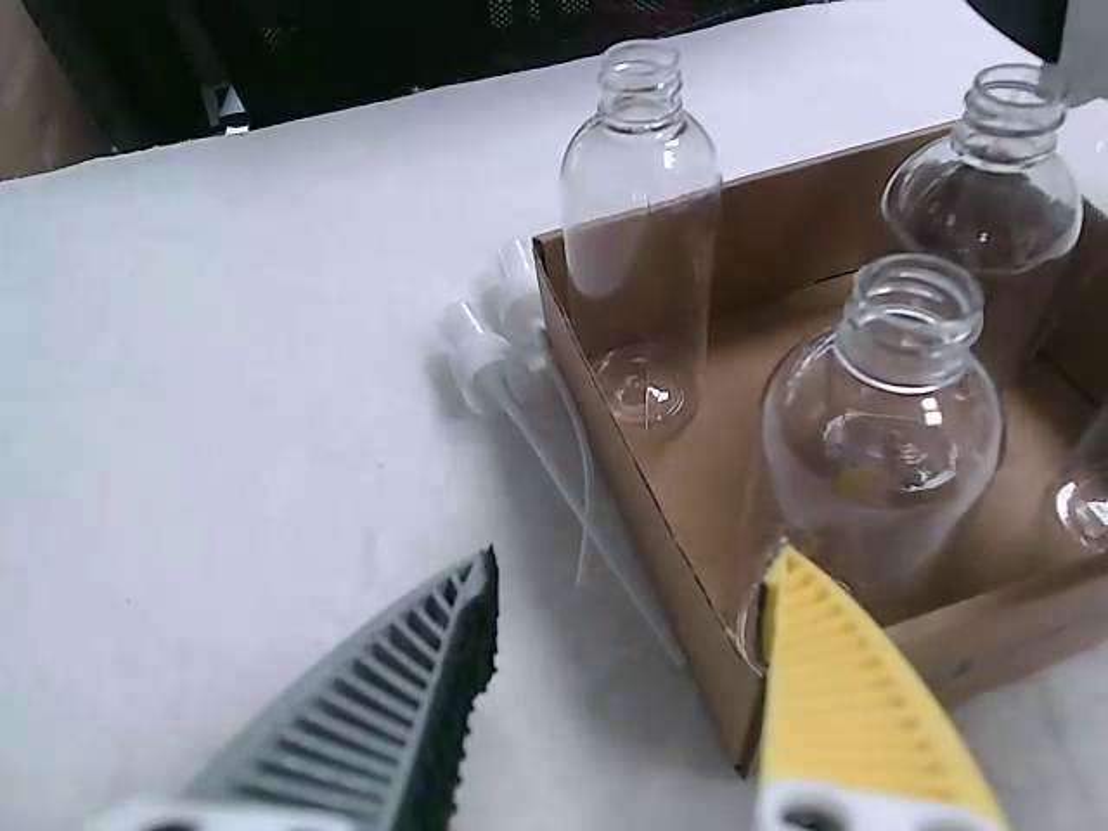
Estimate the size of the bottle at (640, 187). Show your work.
Physical size ≈ 10.2 cm
Edges: (640, 40), (640, 426)
Apparent size = 426 − 40 = 386 px
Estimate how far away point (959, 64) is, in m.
0.33
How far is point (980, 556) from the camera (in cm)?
20.3
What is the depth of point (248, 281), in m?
0.28
